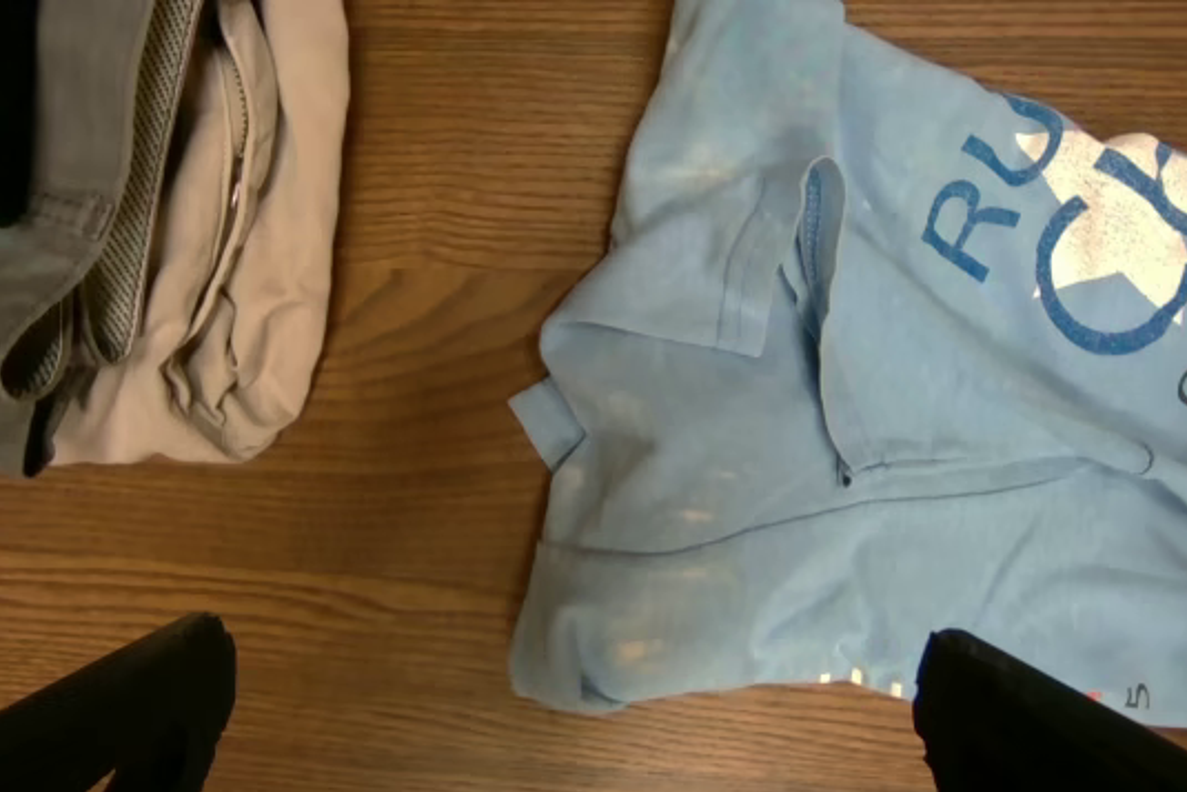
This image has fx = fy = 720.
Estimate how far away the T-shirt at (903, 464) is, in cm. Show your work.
True size ≈ 22.5 cm
Edges: (894, 694), (919, 60)
Size in pixels = sqrt((919 - 894)^2 + (694 - 60)^2) = 634 px
Depth = focal length * true size / size in pixels = 720 * 22.5 / 634 = 25.6 cm
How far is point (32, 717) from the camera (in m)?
0.065
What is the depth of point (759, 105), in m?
0.242
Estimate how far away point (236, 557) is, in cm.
29.0
